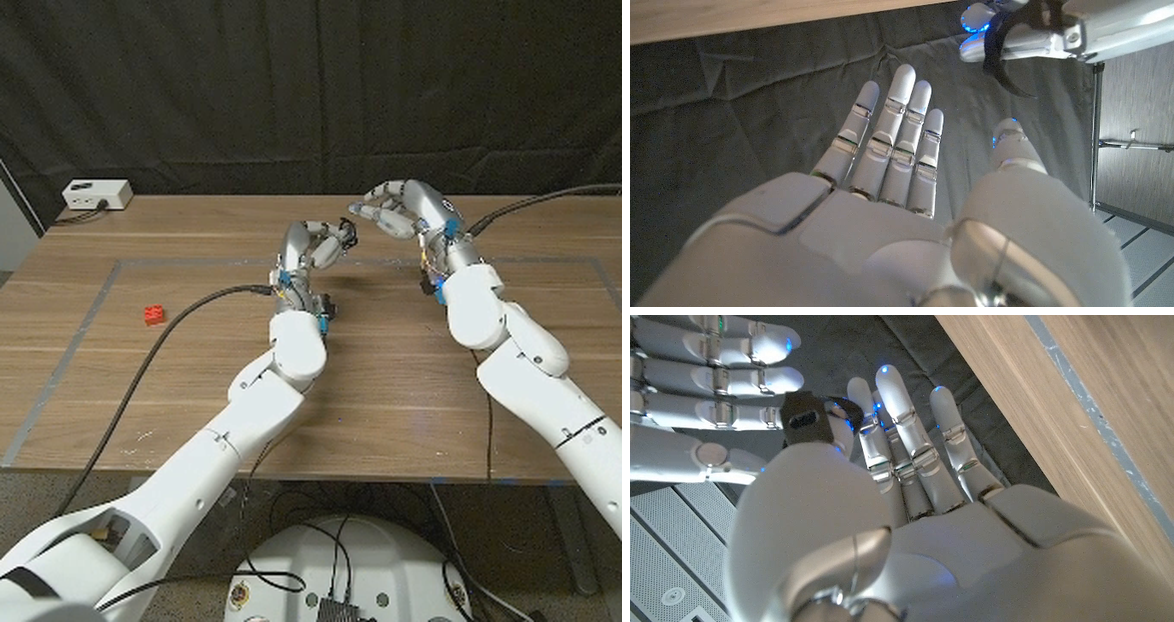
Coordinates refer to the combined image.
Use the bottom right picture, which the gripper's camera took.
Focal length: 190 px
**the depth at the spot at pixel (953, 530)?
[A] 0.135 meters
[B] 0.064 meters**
[B]

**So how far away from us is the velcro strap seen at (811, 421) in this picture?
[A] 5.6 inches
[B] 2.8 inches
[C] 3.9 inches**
[B]

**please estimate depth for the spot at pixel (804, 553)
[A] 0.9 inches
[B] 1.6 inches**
[B]

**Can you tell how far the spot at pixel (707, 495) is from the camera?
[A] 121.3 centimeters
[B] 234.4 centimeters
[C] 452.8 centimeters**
[A]

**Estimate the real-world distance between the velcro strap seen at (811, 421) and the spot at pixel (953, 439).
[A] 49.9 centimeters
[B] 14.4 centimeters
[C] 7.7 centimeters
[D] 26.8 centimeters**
[C]

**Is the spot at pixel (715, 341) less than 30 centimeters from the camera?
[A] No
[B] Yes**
[B]

